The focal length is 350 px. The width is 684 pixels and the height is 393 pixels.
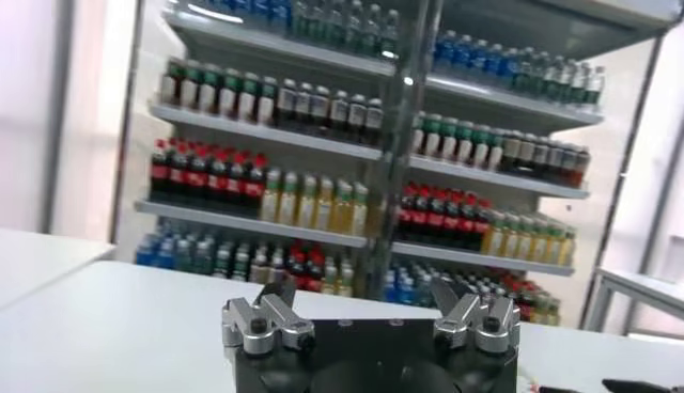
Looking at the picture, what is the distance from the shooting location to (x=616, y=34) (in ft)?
4.955

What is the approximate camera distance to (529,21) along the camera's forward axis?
1.507 m

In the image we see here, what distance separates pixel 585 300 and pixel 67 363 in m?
1.802

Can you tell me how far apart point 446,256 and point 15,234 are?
1329 mm

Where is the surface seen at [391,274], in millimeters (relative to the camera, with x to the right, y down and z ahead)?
(214, 313, 1519)

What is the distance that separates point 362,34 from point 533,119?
91.6 cm

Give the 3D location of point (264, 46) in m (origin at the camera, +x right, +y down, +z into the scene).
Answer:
(-0.295, -0.593, 1.339)

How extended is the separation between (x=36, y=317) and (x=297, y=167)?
53.06 inches

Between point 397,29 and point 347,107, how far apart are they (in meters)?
0.380

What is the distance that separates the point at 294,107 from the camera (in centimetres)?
138.1

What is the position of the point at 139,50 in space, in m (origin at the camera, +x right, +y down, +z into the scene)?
(-0.678, -0.507, 1.170)

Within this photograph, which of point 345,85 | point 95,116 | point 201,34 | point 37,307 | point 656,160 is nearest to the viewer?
point 37,307

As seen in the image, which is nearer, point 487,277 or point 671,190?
point 487,277

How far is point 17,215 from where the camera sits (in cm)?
178.9

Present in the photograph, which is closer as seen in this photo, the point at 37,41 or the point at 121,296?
the point at 121,296

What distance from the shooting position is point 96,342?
1.197 ft

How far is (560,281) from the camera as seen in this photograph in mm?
1692

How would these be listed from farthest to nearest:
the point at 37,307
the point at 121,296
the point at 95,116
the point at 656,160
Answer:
1. the point at 656,160
2. the point at 95,116
3. the point at 121,296
4. the point at 37,307

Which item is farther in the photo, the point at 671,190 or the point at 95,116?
the point at 671,190

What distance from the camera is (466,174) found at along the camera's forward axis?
1.479m

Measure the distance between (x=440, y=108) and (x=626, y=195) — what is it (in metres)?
1.564

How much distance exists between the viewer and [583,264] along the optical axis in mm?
1592

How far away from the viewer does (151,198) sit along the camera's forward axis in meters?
1.329
